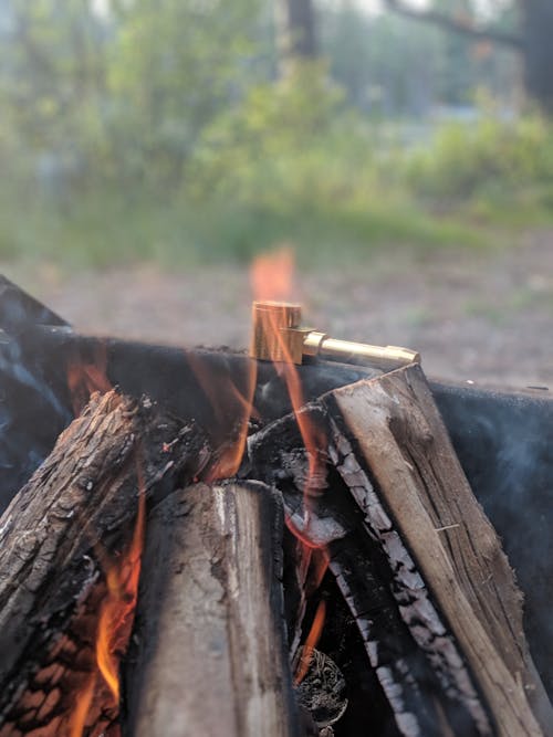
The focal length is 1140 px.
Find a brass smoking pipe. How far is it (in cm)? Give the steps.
Position in the image: (310, 341)
Opposite edges: (254, 326), (418, 361)
Size in pixels = √((418 - 254)² + (361 - 326)²) = 168 px
True size ≈ 9.0 cm
Depth = focal length · true size / size in pixels = 1140 · 9.0 / 168 = 61.1 cm
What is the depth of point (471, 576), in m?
0.536
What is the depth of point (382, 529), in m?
0.535
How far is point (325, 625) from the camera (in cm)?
59.5
